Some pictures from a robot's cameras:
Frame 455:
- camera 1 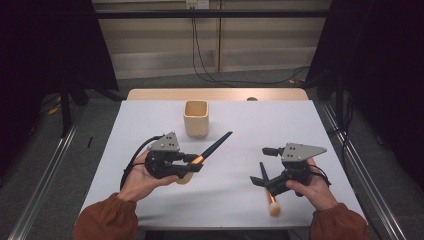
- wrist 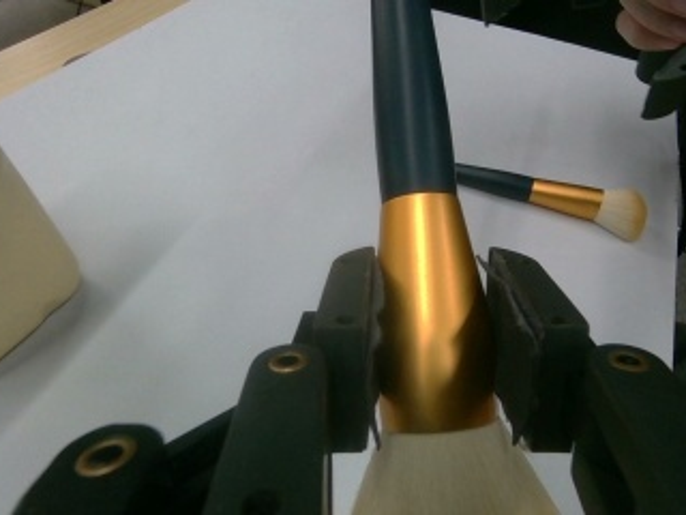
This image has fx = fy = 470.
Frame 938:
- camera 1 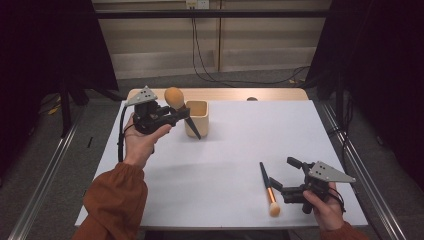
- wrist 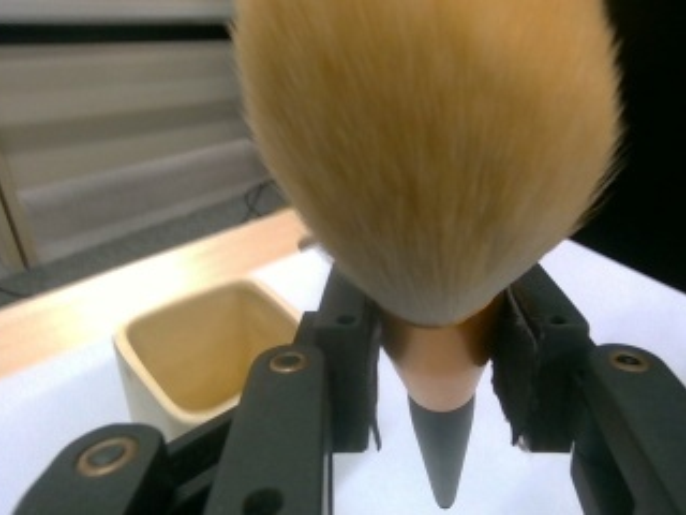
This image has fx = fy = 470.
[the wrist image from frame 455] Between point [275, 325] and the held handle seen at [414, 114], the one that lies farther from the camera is point [275, 325].
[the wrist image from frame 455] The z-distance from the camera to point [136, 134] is 356 mm.
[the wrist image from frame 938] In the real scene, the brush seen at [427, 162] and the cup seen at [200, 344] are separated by 249 mm, point to point.
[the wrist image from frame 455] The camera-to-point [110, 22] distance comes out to 501 mm.
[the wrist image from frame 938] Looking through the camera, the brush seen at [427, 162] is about 56 mm away.
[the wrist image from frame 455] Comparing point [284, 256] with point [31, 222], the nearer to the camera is point [31, 222].
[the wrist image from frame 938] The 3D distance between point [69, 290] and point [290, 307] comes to 281 mm.
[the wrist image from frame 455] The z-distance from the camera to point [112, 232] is 294 mm.
